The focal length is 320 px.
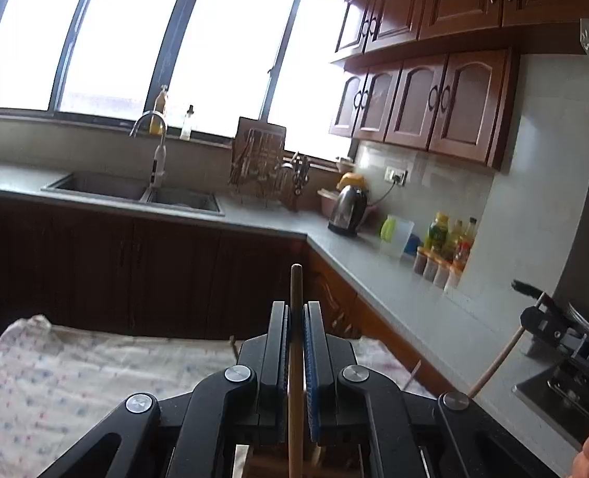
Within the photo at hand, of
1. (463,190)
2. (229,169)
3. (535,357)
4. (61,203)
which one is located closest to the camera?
(535,357)

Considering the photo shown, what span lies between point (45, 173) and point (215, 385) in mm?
1815

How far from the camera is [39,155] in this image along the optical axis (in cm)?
140.8

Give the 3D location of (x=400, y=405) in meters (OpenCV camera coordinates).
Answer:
(0.024, 0.039, 0.065)

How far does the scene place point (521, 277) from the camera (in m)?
0.86

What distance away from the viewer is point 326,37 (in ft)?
5.96

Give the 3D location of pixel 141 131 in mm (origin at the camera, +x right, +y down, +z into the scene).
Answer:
(-841, -585, 1578)

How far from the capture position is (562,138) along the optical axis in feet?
2.31

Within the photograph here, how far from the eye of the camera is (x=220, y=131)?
5.875 ft

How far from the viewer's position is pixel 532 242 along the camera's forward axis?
0.82 meters

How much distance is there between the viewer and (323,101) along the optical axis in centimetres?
198.3

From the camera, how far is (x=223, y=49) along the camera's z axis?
63.48 inches

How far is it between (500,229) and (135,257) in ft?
4.50

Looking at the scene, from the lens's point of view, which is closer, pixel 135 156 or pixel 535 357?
pixel 535 357

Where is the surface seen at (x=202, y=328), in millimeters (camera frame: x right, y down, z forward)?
(-410, 400, 1379)

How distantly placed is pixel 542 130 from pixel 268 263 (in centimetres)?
119.2

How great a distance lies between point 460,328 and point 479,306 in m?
0.20

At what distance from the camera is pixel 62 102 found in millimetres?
1438

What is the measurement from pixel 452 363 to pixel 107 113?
1.96 meters

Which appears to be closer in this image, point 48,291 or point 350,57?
point 48,291

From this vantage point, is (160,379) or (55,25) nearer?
(160,379)

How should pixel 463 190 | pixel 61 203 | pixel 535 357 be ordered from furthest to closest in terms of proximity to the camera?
pixel 463 190
pixel 61 203
pixel 535 357

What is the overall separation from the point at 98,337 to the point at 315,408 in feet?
1.93
